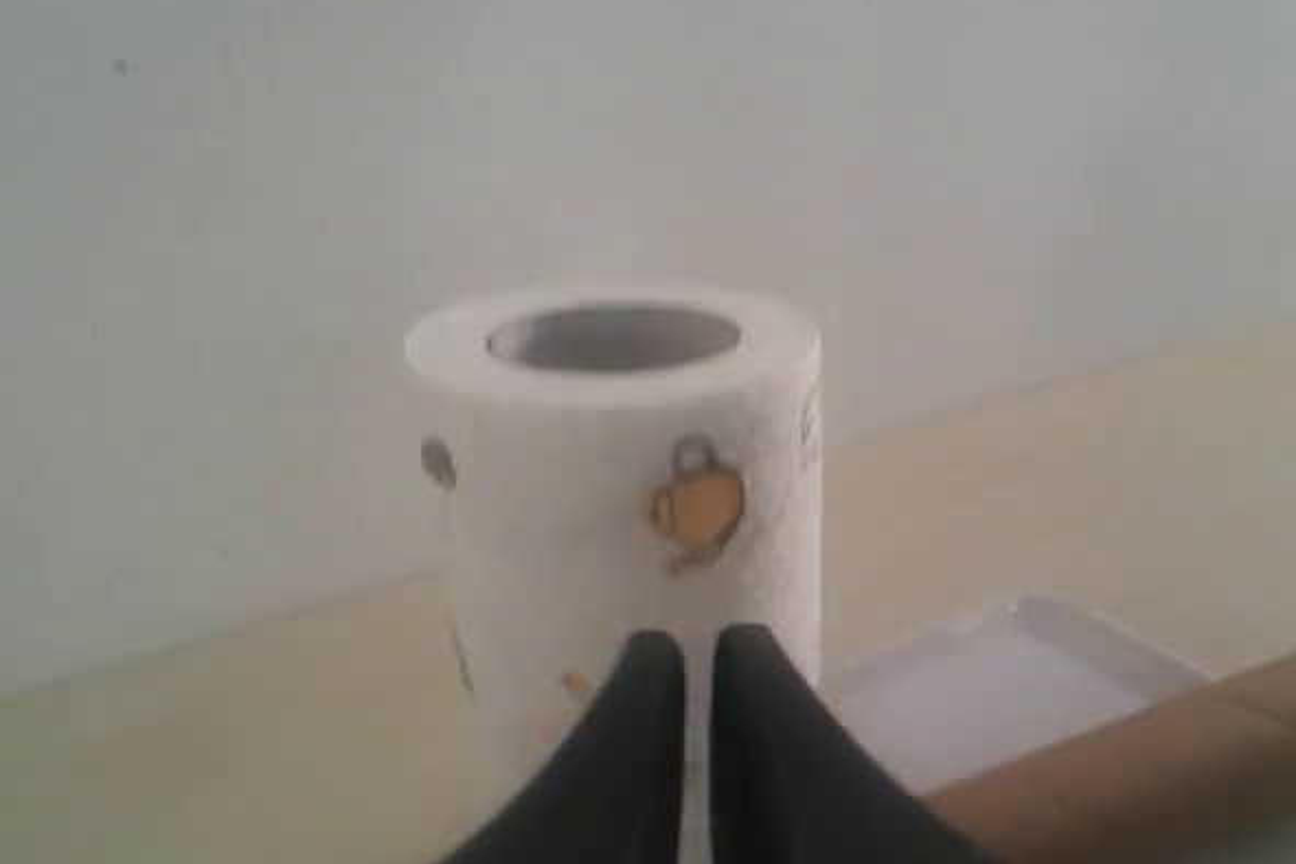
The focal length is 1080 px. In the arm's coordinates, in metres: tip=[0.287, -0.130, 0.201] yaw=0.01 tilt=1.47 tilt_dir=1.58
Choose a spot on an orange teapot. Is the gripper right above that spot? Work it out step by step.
Orange teapot: at (698, 505)
Where the gripper would land: below the picture
Offset right in the picture ≈ -0.002 m
Offset up in the picture ≈ 0.072 m
Picture right, in the arm's axes = (cos(yaw), sin(yaw)) = (cos(0.01), sin(0.01)) = (1.000, 0.010)
Picture up, in the arm's axes = (-sin(yaw), cos(yaw)) = (-0.010, 1.000)
Move = offset right × picture right + offset up × picture up = -0.002 × (1.000, 0.010) + 0.072 × (-0.010, 1.000) = (-0.003, 0.072) m
New position = tip + move = (0.287, -0.130) + (-0.003, 0.072) = (0.284, -0.058) m
Distance to move = √((-0.003)² + 0.072²) = 0.072 m
Lined up (within 0.02 m)? 0.072 ≥ 0.02, so no
